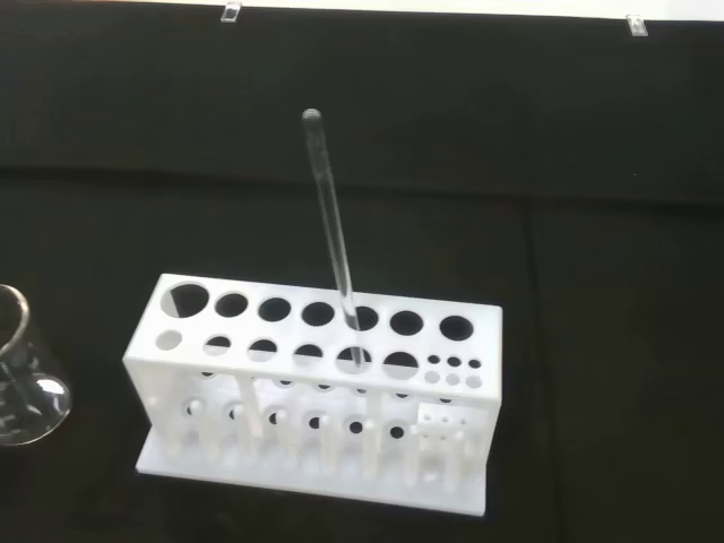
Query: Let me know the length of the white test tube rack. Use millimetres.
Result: approx. 226 mm
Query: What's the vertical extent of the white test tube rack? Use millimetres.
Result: approx. 91 mm
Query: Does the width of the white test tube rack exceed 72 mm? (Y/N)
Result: Y
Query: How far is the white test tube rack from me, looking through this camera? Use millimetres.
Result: approx. 423 mm
